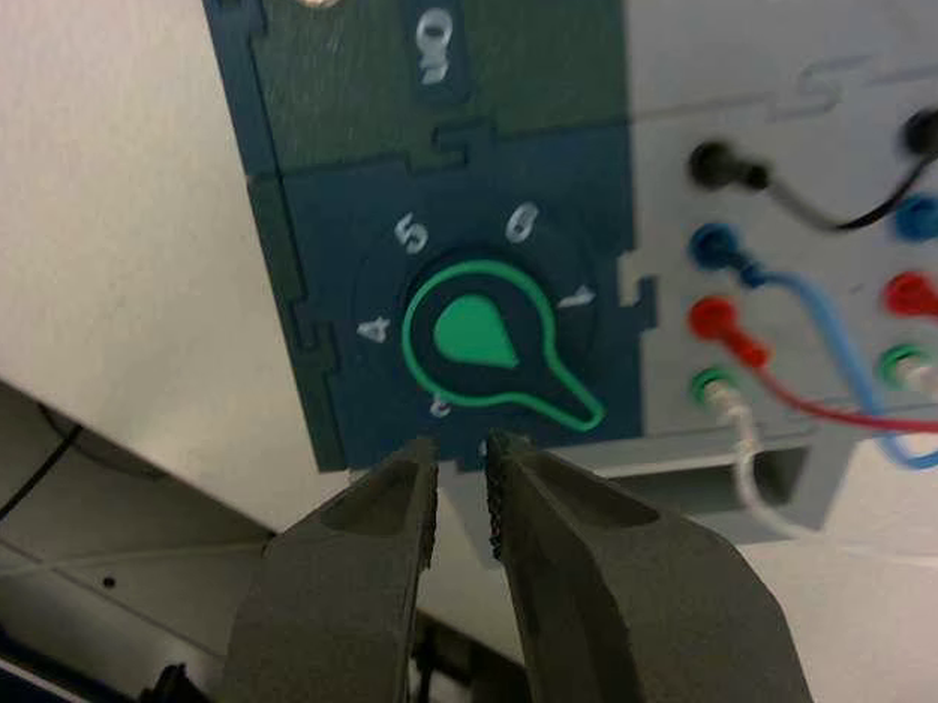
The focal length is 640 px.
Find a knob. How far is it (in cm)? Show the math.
Pixel: (474, 345)
Edges: (495, 405), (523, 271)
Apparent span = sqrt((523 - 495)^2 + (405 - 271)^2) = 137 px
Real span: about 4.0 cm
Distance = focal length * real span / apparent span = 640 * 4.0 / 137 = 18.7 cm
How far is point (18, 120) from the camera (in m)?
0.27
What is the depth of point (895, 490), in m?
0.31
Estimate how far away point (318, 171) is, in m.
0.18
